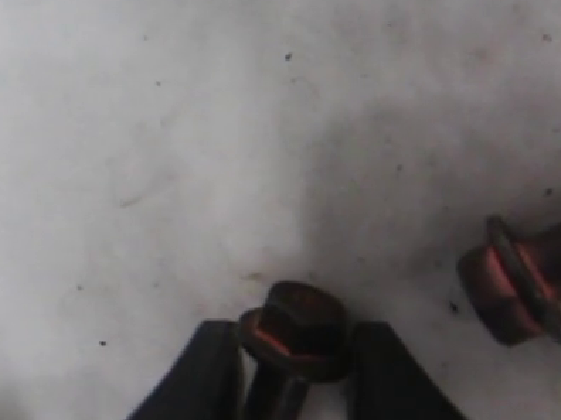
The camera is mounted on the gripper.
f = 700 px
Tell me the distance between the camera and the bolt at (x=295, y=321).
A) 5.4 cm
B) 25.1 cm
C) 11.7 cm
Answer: C) 11.7 cm
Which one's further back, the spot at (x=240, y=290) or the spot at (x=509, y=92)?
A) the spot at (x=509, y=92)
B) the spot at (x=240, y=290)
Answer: B) the spot at (x=240, y=290)
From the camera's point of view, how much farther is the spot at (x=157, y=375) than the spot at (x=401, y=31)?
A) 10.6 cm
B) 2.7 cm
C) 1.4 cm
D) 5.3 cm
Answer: B) 2.7 cm
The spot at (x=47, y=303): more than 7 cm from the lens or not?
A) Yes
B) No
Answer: A) Yes
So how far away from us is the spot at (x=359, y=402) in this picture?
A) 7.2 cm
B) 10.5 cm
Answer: B) 10.5 cm
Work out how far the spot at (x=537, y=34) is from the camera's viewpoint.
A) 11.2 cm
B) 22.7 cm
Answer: A) 11.2 cm
